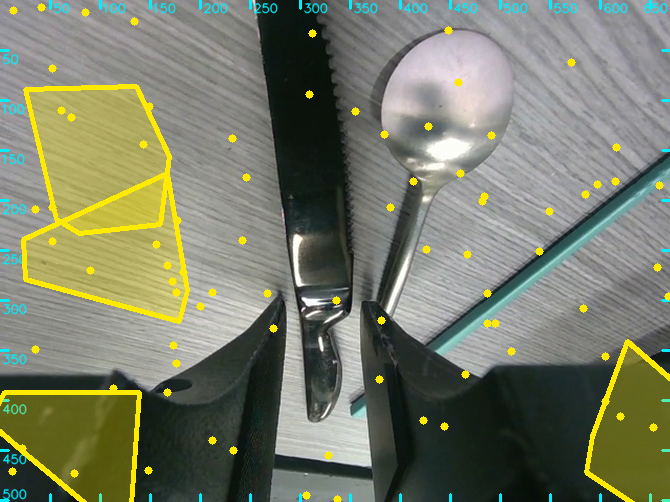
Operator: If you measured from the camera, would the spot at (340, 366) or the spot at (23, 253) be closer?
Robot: The spot at (23, 253)
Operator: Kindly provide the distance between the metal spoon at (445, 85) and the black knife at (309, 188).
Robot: 40 millimetres
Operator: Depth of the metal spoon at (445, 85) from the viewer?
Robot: 92 millimetres
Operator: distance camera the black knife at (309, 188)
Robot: 105 millimetres
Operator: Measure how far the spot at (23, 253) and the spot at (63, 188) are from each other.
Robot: 33 millimetres
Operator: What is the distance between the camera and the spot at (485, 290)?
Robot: 152 millimetres
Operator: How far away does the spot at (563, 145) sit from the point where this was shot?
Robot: 106 millimetres
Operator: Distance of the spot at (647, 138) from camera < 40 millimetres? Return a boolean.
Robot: False
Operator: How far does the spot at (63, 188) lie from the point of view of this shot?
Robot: 106 millimetres
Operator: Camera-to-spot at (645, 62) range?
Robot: 91 millimetres
